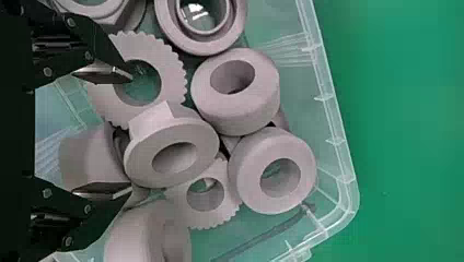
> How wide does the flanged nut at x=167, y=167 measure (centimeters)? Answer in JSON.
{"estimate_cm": 9.0}
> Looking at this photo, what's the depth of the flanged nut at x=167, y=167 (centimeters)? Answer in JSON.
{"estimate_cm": 26.2}
